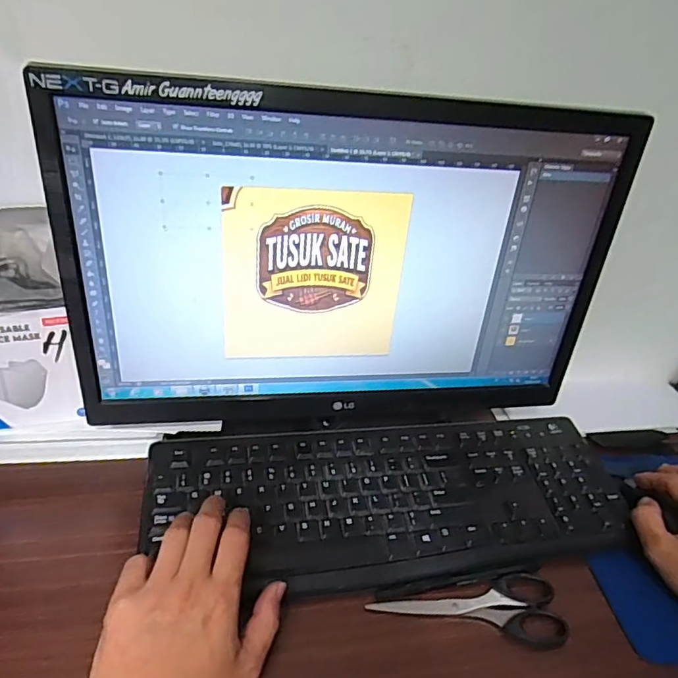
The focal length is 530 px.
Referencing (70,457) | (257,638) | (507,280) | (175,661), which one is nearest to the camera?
(175,661)

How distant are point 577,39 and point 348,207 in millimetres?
607

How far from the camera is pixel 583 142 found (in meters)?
0.40

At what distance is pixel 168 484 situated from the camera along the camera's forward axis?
0.46 metres

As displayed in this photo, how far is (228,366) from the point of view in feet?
1.49

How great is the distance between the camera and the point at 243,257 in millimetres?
397

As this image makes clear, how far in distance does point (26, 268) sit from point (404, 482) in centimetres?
37.8

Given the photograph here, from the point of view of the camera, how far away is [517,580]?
0.44 m

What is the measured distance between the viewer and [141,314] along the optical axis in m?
0.41

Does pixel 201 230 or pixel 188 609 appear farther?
pixel 201 230

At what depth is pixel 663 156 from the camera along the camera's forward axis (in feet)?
2.25

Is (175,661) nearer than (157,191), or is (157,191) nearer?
(175,661)

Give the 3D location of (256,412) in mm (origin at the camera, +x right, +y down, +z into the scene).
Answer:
(-90, 80, 571)

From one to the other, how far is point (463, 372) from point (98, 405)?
324 millimetres

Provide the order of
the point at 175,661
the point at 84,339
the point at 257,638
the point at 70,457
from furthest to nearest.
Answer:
1. the point at 70,457
2. the point at 84,339
3. the point at 257,638
4. the point at 175,661

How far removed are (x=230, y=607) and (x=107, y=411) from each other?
19.9cm

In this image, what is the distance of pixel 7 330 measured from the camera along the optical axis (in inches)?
16.41

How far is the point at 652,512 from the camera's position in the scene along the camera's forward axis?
0.47 metres

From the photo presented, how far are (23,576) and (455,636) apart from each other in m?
0.34

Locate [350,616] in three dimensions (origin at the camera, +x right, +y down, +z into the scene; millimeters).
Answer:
(9, 212, 402)

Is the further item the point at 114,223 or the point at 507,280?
the point at 507,280

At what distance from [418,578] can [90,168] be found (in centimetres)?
39.3

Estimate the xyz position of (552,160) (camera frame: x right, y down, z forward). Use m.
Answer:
(0.164, -0.137, 0.403)
